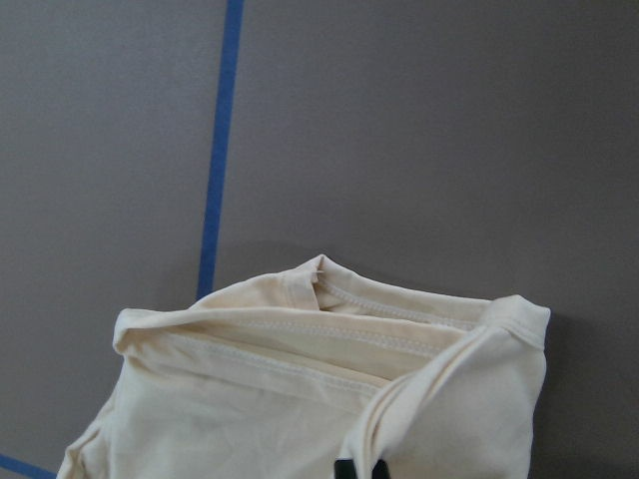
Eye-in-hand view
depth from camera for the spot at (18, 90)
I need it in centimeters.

~30.1 cm

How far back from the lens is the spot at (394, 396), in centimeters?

~18.5 cm

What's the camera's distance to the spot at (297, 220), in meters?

~0.260 m

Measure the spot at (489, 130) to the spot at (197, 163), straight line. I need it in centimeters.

~16.3 cm

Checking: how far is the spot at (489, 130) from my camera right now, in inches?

~9.0 in

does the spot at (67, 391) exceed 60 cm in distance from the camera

No

